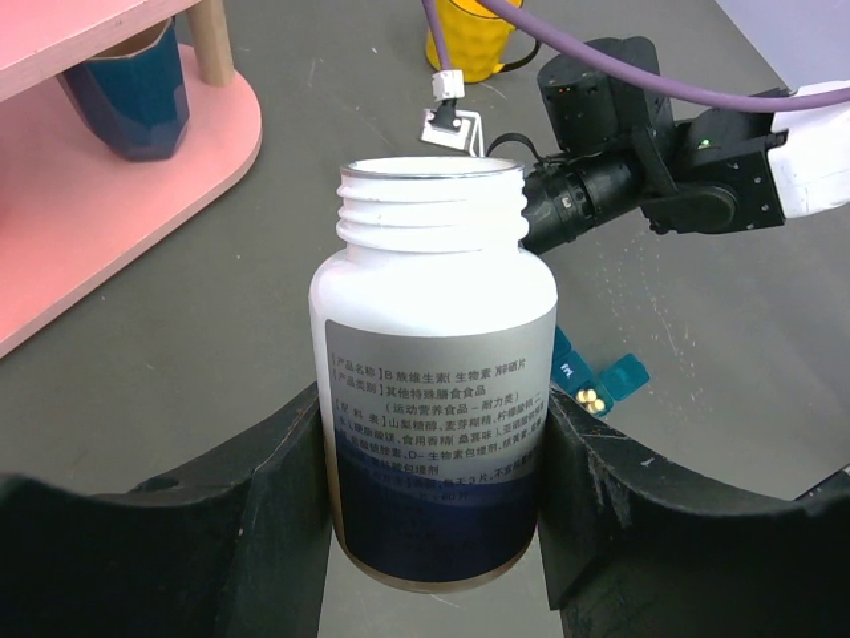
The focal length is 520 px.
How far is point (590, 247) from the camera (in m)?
0.52
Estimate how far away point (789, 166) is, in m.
0.29
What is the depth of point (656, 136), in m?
0.32
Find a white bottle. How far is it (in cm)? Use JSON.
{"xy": [432, 313], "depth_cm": 8.6}
